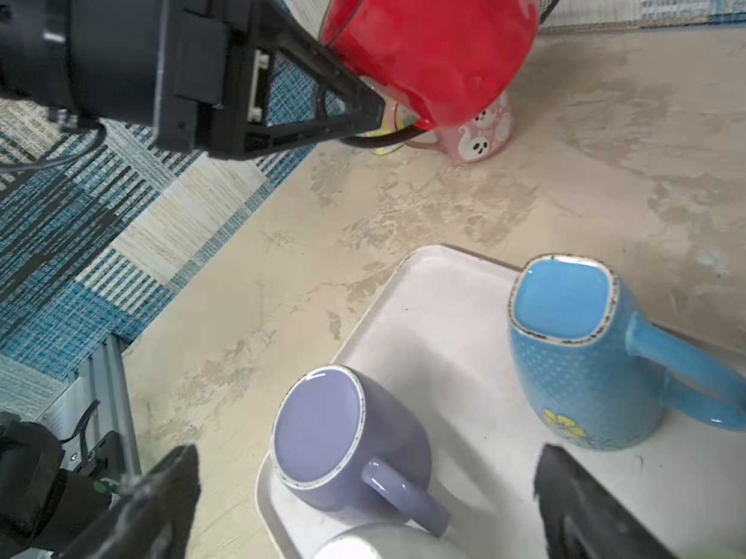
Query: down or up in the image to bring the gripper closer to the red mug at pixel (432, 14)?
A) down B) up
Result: B) up
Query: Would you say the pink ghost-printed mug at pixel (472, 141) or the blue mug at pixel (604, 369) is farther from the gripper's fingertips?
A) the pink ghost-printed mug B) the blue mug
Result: A) the pink ghost-printed mug
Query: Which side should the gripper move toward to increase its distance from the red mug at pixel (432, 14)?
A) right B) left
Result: B) left
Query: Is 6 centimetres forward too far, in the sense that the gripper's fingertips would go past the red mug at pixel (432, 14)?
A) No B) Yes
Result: A) No
